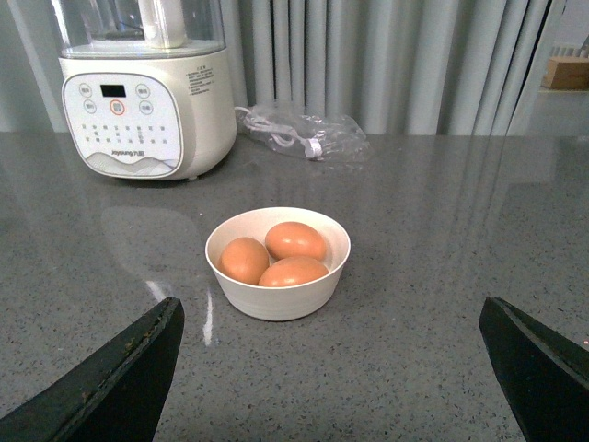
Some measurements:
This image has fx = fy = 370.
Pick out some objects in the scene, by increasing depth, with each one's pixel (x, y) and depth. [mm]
- white bowl: [292, 303]; 270 mm
- brown egg: [299, 270]; 276 mm
- brown egg: [243, 260]; 292 mm
- brown egg: [283, 240]; 324 mm
- white kitchen appliance: [147, 90]; 424 mm
- white cable: [284, 136]; 643 mm
- clear plastic bag: [283, 127]; 646 mm
- white curtain: [463, 67]; 652 mm

